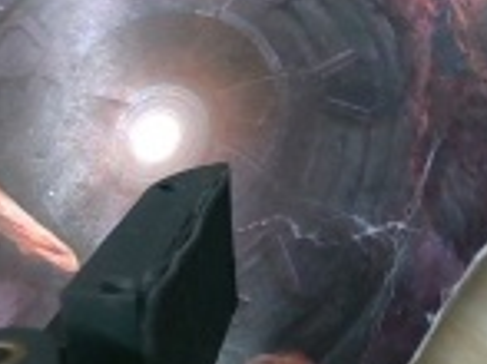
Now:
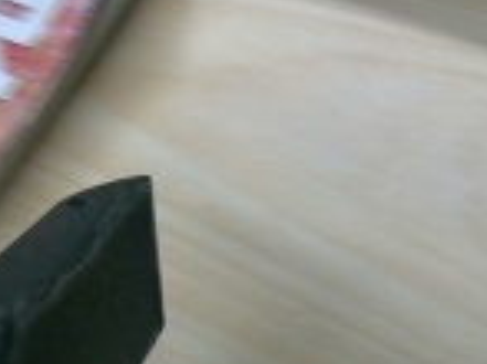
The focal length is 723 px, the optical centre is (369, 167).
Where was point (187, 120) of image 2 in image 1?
out of view
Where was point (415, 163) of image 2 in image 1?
out of view
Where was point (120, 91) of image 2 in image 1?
out of view
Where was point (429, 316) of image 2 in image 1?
out of view
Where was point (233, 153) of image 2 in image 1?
out of view
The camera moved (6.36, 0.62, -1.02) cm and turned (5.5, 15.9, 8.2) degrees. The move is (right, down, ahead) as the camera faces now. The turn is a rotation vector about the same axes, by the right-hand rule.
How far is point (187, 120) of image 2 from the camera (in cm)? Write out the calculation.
Same point in image 1: out of view, so can't triangulate
Depth by eye ≈ 13.9 cm
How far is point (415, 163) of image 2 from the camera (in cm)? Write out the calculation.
Same point in image 1: out of view, so can't triangulate
Depth by eye ≈ 13.1 cm
